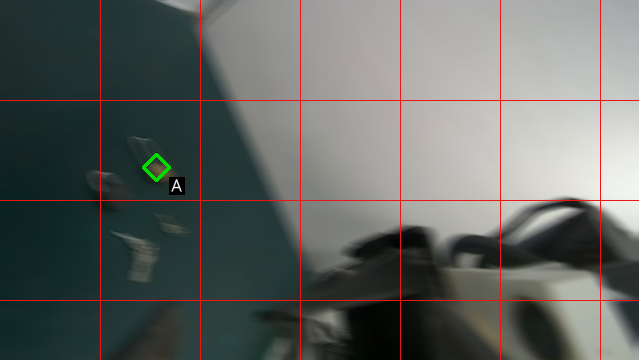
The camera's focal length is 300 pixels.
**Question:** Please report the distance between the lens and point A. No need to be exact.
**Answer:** 47 cm

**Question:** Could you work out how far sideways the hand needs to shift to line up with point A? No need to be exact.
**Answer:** 22 cm left

